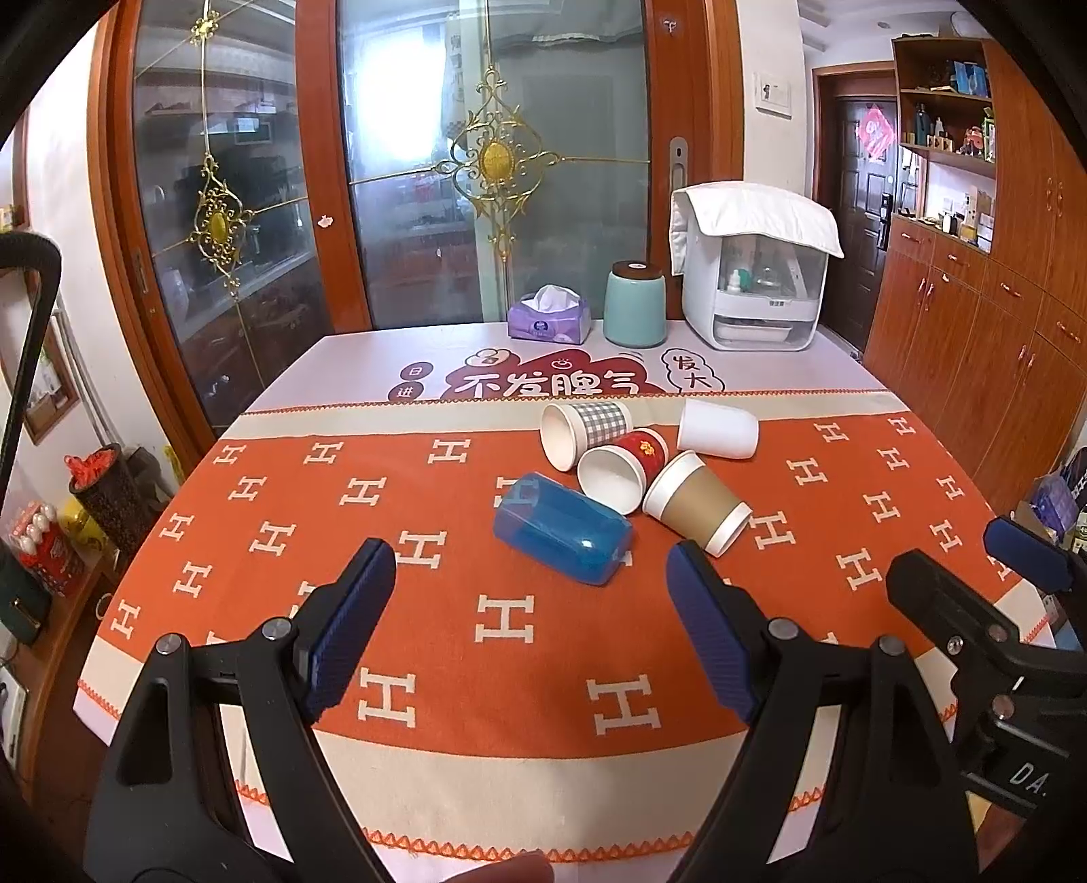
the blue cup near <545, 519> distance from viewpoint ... 0.34 metres
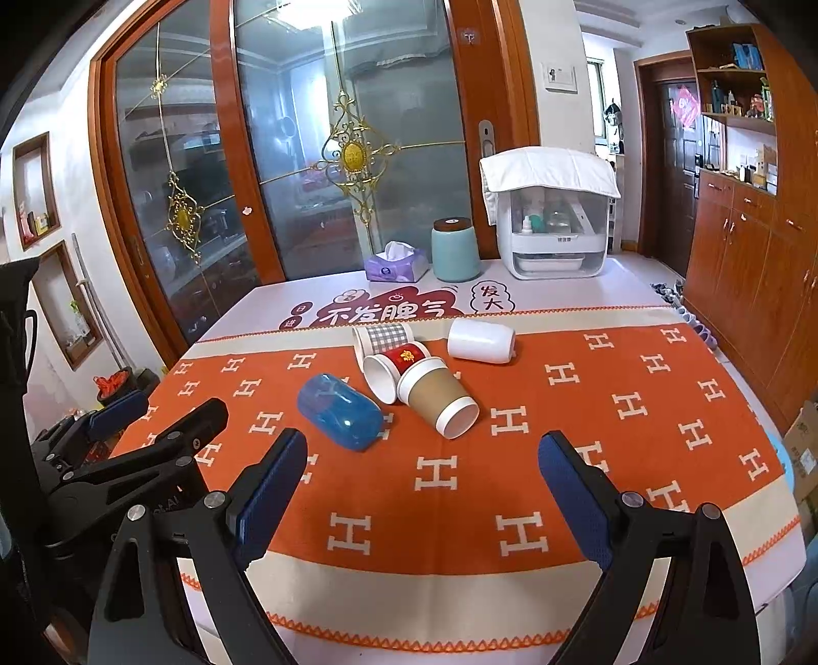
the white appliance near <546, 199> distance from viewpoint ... 0.60 metres
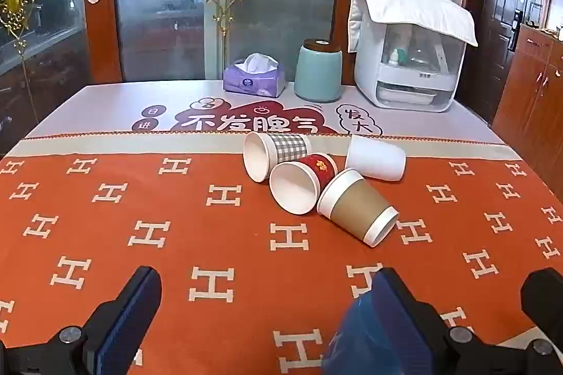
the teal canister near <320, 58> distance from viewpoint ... 0.68 metres
